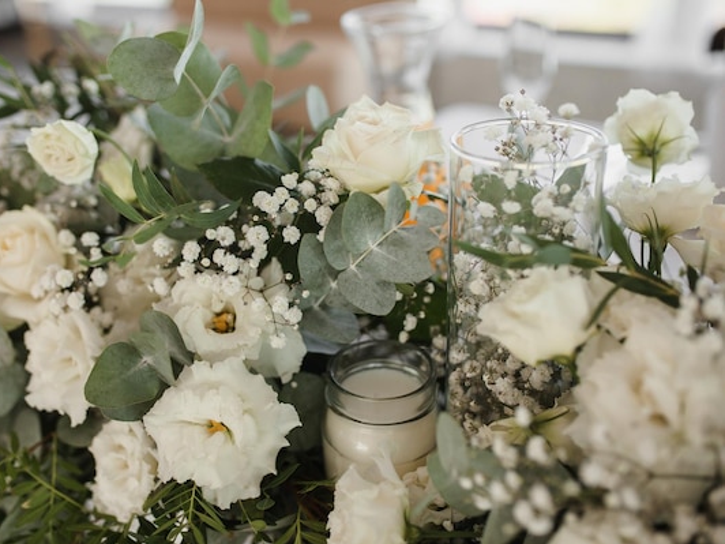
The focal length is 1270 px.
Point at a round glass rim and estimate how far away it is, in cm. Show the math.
Location: (532, 162)
Opposite edges: (450, 143), (608, 145)
Size in pixels = sqrt((608 - 450)^2 + (145 - 143)^2) = 158 px
Actual size: about 8.8 cm
Depth = focal length * actual size / size in pixels = 1270 * 8.8 / 158 = 70.7 cm
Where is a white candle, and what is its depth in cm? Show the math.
Location: (380, 420)
Opposite edges: (323, 454), (432, 390)
Size in pixels = sqrt((432 - 323)^2 + (454 - 390)^2) = 126 px
Actual size: about 7.4 cm
Depth = focal length * actual size / size in pixels = 1270 * 7.4 / 126 = 74.6 cm
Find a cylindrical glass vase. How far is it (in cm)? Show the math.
Location: (511, 218)
Opposite edges: (473, 431), (538, 123)
Size in pixels = sqrt((538 - 473)^2 + (431 - 123)^2) = 315 px
Actual size: about 17.5 cm
Depth = focal length * actual size / size in pixels = 1270 * 17.5 / 315 = 70.6 cm
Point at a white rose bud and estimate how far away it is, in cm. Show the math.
Location: (376, 146)
Opposite edges: (314, 154), (440, 139)
Size in pixels = sqrt((440 - 314)^2 + (154 - 139)^2) = 127 px
Actual size: about 7.4 cm
Depth = focal length * actual size / size in pixels = 1270 * 7.4 / 127 = 74.0 cm
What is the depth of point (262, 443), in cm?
71.7
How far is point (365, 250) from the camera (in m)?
0.735
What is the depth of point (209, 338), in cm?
73.1
